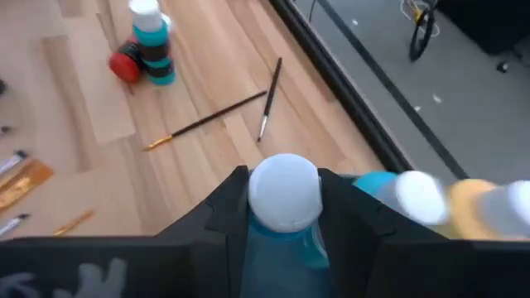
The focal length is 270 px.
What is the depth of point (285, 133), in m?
0.326
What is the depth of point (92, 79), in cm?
31.8
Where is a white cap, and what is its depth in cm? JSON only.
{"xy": [286, 192], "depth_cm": 8.8}
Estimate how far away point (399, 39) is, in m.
1.747
